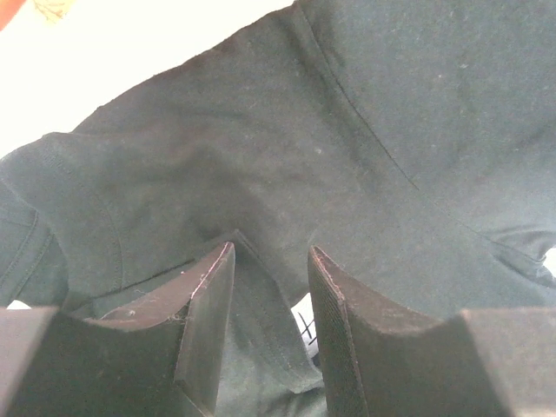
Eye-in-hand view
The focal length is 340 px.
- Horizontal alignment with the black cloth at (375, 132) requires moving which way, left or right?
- Right, I think.
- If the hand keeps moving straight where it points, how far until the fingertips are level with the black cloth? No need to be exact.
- Around 3 inches forward.
